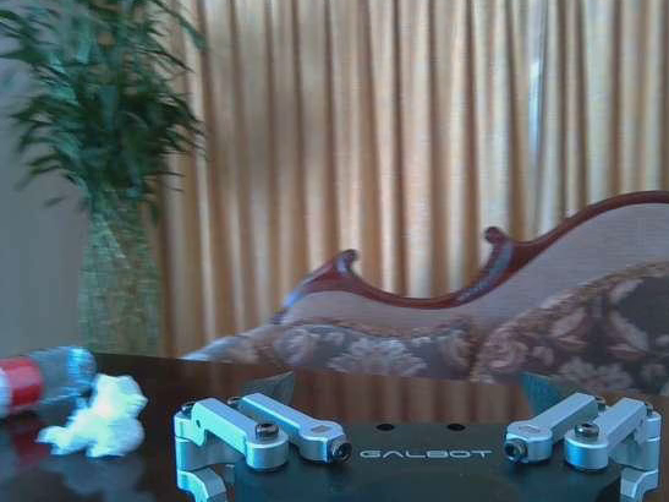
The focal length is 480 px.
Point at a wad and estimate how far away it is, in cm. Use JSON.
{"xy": [98, 419], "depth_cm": 41.6}
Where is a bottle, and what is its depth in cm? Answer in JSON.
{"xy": [44, 375], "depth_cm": 52.4}
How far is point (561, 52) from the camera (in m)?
2.078
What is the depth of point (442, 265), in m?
2.325
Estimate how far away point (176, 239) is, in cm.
272.6
